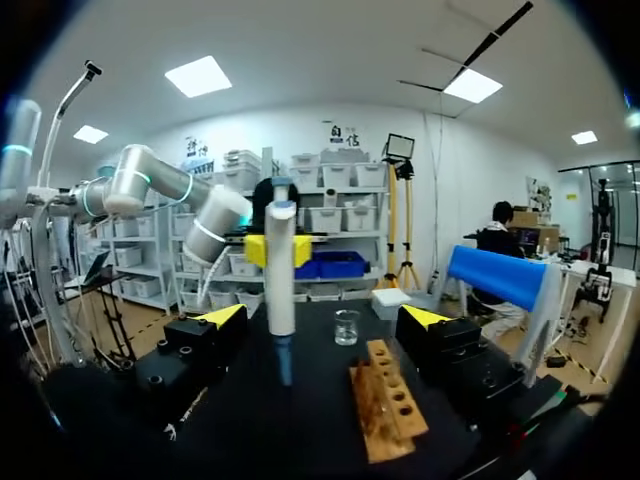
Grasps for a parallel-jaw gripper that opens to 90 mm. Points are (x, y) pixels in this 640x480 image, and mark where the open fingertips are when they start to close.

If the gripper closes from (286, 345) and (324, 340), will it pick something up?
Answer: No

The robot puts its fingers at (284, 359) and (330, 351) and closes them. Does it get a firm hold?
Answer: No

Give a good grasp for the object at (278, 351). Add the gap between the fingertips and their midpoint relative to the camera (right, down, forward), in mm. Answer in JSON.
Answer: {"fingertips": [[273, 350], [291, 362]], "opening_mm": 30, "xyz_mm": [-44, 127, 188]}

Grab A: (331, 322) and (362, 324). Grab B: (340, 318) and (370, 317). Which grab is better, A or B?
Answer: A

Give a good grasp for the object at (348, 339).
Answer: [[331, 324], [362, 324]]

